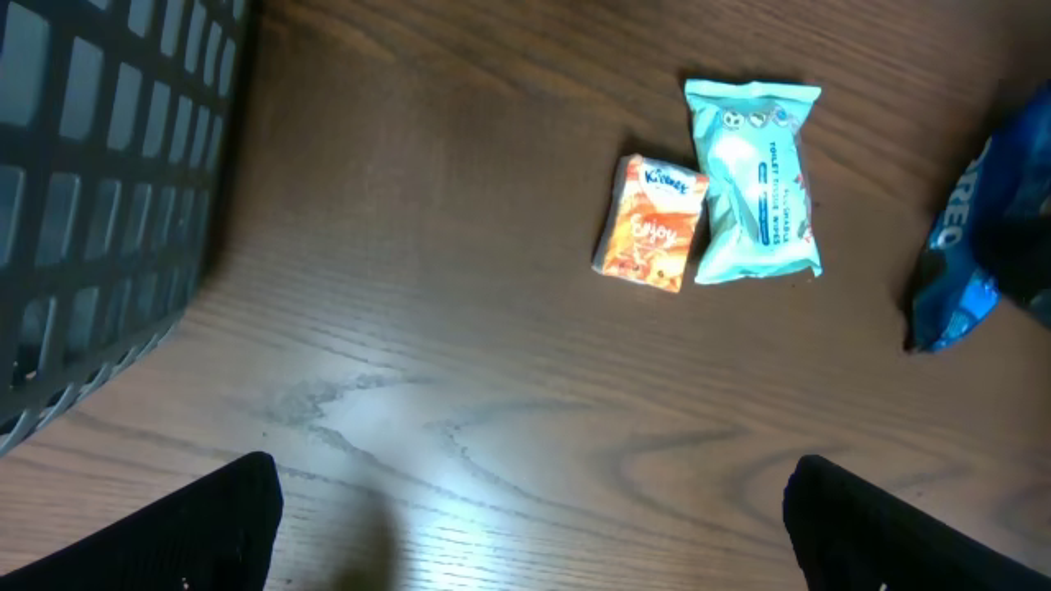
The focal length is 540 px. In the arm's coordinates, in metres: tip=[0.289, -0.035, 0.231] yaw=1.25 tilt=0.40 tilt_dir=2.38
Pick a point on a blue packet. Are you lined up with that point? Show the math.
Blue packet: pixel (1002, 191)
Where the gripper would land: (458, 312)
Error right in the image ≈ 0.347 m
Error up in the image ≈ 0.082 m
Image right, in the arm's axes = (cos(yaw), sin(yaw)) = (cos(1.25), sin(1.25)) = (0.315, 0.949)
Image up, in the arm's axes = (-sin(yaw), cos(yaw)) = (-0.949, 0.315)
Move = error right × image right + error up × image up = 0.347 × (0.315, 0.949) + 0.082 × (-0.949, 0.315) = (0.031, 0.355) m
Target = tip + move = (0.289, -0.035) + (0.031, 0.355) = (0.320, 0.320) m
Distance to move = √(0.031² + 0.355²) = 0.356 m
Lined up (within 0.02 m)? 0.356 ≥ 0.02, so no
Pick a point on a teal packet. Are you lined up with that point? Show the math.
Teal packet: pixel (749, 117)
Where the gripper would land: (458, 312)
Error right in the image ≈ 0.166 m
Error up in the image ≈ 0.118 m
Image right, in the arm's axes = (cos(yaw), sin(yaw)) = (cos(1.25), sin(1.25)) = (0.315, 0.949)
Image up, in the arm's axes = (-sin(yaw), cos(yaw)) = (-0.949, 0.315)
Move = error right × image right + error up × image up = 0.166 × (0.315, 0.949) + 0.118 × (-0.949, 0.315) = (-0.060, 0.195) m
Target = tip + move = (0.289, -0.035) + (-0.060, 0.195) = (0.229, 0.160) m
Distance to move = √((-0.060)² + 0.195²) = 0.204 m
Lined up (within 0.02 m)? 0.204 ≥ 0.02, so no
